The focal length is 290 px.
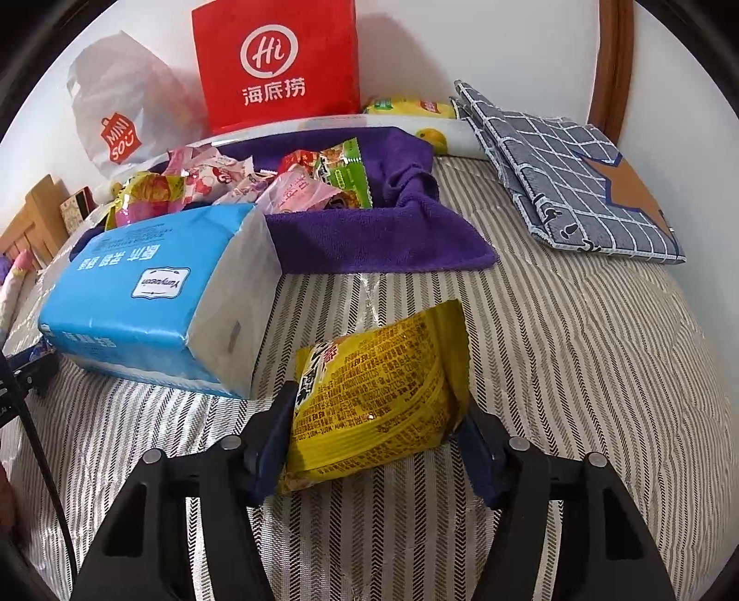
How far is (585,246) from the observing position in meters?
0.172

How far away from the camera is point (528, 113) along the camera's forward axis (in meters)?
0.374

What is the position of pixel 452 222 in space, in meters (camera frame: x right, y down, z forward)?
(0.047, -0.057, 0.164)

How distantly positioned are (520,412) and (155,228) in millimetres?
204

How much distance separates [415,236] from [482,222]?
9.2cm

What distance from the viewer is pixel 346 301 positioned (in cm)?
15.8

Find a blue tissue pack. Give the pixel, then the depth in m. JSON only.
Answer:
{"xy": [148, 287], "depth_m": 0.085}

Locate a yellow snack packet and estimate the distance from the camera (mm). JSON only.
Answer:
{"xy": [384, 379], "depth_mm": 79}

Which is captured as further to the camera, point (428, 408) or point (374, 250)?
point (374, 250)

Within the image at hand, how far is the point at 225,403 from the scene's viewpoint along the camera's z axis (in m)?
0.117

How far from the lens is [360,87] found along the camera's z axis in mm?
370

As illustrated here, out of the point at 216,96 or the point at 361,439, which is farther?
the point at 216,96

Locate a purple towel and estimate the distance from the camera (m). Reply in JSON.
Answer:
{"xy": [370, 236], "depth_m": 0.154}

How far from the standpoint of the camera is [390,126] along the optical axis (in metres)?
0.280

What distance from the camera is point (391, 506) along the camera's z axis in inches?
3.57

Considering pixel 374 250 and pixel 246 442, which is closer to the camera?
pixel 246 442

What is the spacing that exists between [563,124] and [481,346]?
0.430 metres

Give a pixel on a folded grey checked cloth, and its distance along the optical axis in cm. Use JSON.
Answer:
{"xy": [568, 176], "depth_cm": 22.9}

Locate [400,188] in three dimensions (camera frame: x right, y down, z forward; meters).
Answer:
(0.016, -0.082, 0.171)

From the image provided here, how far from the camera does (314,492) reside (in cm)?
9.4

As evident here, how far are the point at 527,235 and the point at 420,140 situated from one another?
0.161 meters
